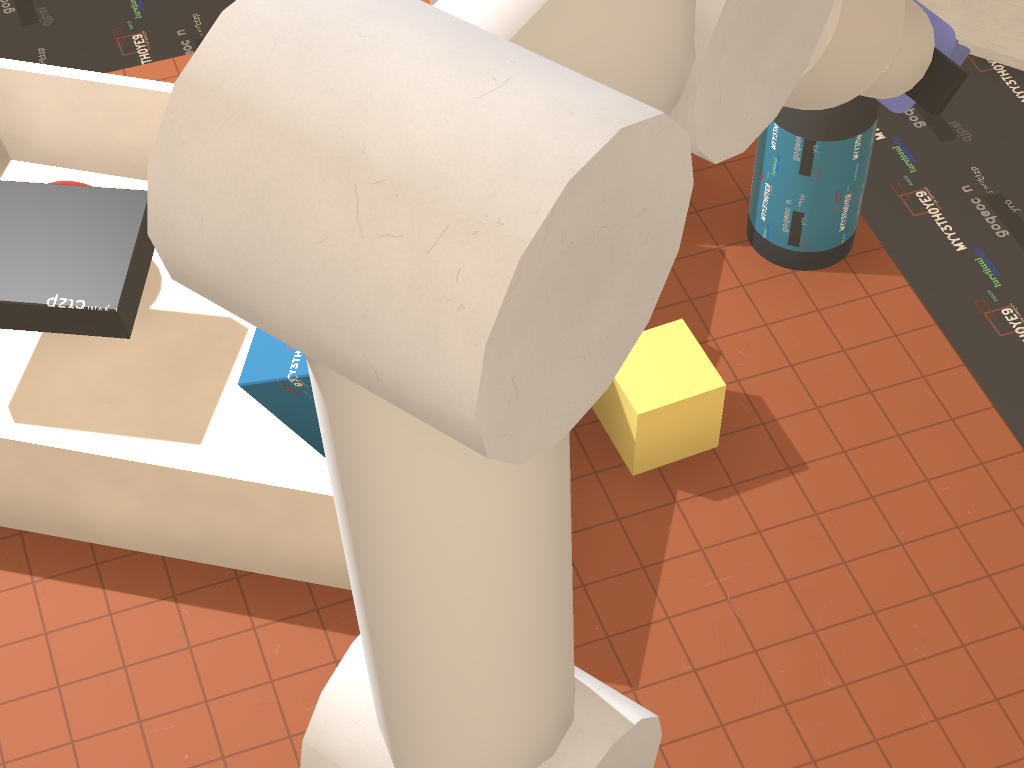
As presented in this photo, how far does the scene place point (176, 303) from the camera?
1.048m

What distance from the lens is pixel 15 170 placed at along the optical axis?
1.118 meters

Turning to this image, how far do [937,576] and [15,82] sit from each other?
22.67 inches

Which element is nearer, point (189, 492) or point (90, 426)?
point (189, 492)

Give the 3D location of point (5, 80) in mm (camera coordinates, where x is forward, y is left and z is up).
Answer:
(1075, 287, 172)

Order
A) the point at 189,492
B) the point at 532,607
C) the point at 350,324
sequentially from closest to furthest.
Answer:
the point at 350,324
the point at 532,607
the point at 189,492

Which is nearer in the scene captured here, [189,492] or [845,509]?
[189,492]

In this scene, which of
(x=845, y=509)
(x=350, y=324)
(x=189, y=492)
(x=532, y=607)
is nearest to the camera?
(x=350, y=324)

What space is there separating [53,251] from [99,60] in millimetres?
1705

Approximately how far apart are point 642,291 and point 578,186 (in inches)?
2.62

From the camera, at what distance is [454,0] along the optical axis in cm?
48.4

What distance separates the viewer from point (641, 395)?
0.945 meters

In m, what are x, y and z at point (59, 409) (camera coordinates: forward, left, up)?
(0.999, 0.238, -0.013)

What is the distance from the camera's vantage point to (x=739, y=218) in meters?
1.097

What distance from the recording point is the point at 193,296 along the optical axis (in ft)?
3.451

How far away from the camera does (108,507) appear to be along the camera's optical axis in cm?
91.9

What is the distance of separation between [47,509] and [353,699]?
32.6 cm

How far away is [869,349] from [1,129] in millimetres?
515

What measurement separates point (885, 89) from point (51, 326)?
462 millimetres

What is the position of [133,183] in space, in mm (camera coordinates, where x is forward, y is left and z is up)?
(1111, 222, 118)

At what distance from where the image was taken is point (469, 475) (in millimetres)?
489

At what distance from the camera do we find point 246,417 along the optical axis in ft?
3.265

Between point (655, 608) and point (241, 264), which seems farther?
point (655, 608)
